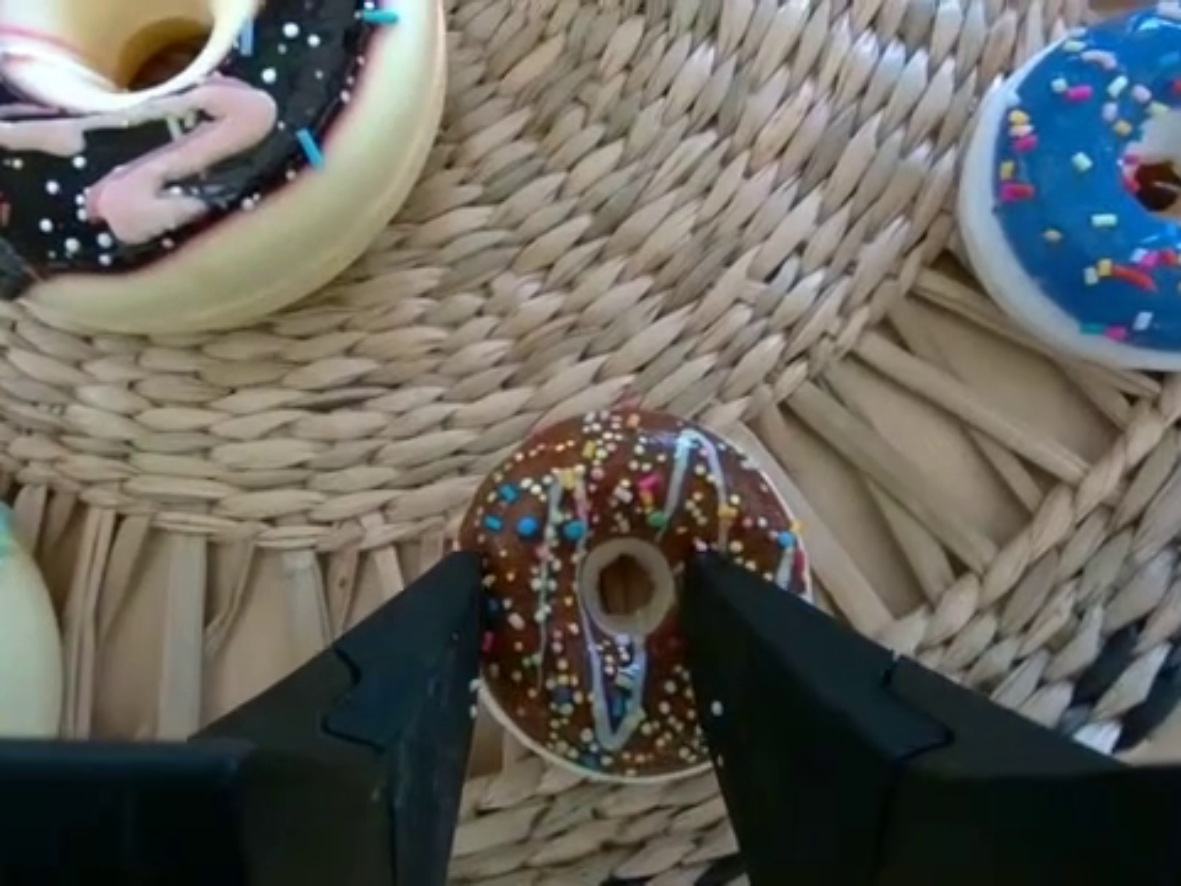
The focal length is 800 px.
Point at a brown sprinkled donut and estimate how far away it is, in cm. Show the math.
Position in the image: (626, 490)
Edge pixels: (525, 740), (709, 434)
Apparent span = sqrt((709 - 525)^2 + (740 - 434)^2) = 357 px
True span ≈ 4.7 cm
Depth = focal length * true span / apparent span = 800 * 4.7 / 357 = 10.5 cm
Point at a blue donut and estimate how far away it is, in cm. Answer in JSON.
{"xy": [1135, 232], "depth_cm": 11.9}
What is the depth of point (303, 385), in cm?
14.4
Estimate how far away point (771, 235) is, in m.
0.14
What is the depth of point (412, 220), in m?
0.15
